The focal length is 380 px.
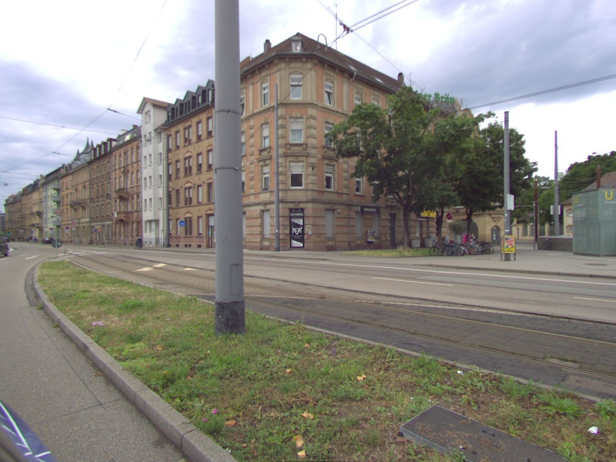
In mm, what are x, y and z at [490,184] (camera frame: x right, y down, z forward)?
(15959, -3912, 33203)

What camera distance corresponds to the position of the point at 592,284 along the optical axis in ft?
37.2

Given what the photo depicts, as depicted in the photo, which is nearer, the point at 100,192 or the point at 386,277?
the point at 386,277

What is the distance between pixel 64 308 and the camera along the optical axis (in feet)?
24.7

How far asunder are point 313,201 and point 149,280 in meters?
18.7

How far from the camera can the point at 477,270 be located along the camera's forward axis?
16543 millimetres

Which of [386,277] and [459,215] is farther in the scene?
[459,215]

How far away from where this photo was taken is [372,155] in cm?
2659

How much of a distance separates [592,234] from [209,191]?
32.8 m

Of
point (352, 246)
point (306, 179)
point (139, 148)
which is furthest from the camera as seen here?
point (139, 148)

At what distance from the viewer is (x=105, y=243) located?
56688 millimetres

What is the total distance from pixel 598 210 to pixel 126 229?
56.6 metres

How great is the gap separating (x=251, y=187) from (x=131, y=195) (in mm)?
30331

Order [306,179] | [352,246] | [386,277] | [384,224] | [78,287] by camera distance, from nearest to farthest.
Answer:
[78,287] → [386,277] → [306,179] → [352,246] → [384,224]

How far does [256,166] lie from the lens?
33.4 m

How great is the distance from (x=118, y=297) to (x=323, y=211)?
78.7ft

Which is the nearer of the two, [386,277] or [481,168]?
[386,277]

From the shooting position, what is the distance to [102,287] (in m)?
10.6

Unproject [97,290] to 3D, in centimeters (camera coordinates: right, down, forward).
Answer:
(-542, 148, 1004)

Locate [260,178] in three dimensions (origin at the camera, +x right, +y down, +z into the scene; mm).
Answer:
(-4023, -4375, 32841)

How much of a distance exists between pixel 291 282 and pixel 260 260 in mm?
13608

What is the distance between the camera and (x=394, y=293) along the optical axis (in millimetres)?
9702

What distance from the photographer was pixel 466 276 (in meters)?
13.8
